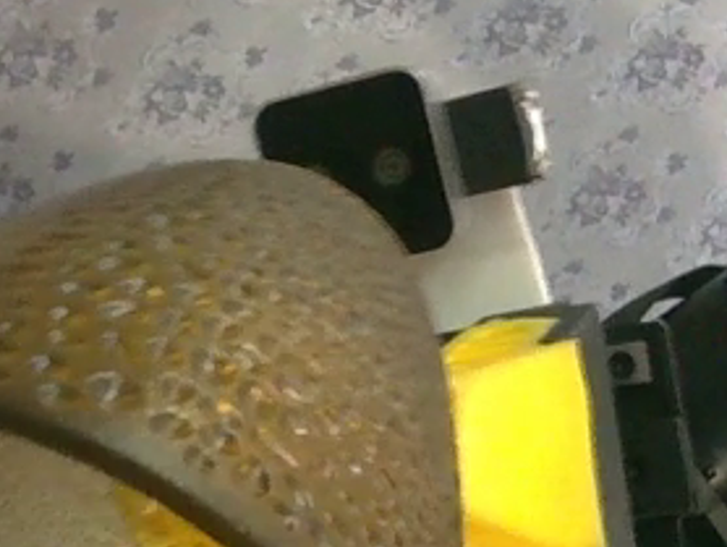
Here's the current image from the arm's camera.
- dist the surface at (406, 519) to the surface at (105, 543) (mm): 58
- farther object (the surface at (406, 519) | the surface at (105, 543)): surface at (105, 543)
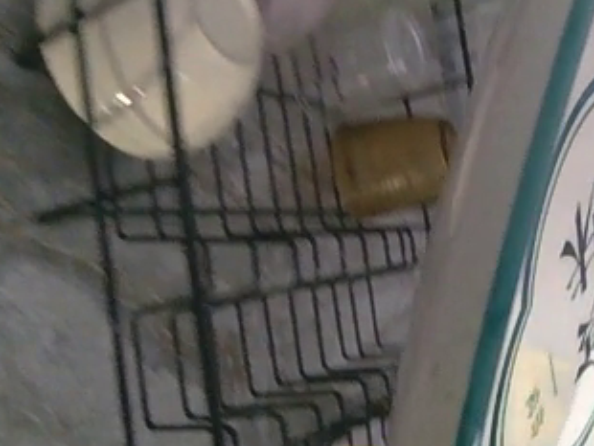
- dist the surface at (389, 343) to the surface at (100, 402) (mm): 292
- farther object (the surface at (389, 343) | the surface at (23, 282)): surface at (389, 343)
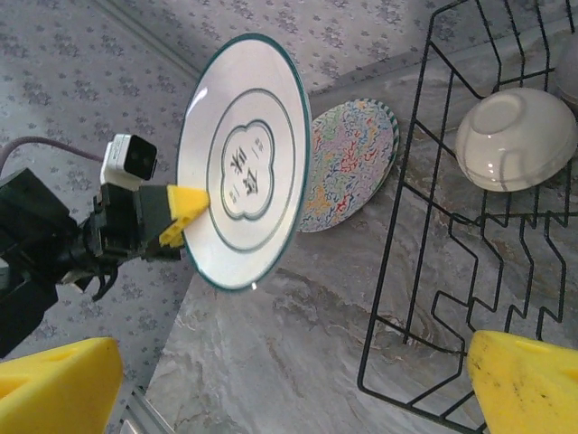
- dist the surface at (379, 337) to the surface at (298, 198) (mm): 295
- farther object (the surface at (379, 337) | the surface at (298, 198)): surface at (379, 337)
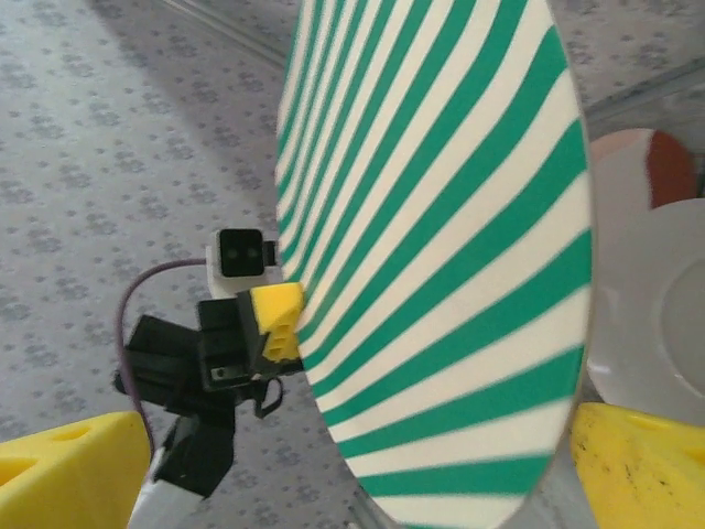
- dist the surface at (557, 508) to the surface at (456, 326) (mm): 455
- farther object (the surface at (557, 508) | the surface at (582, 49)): surface at (582, 49)
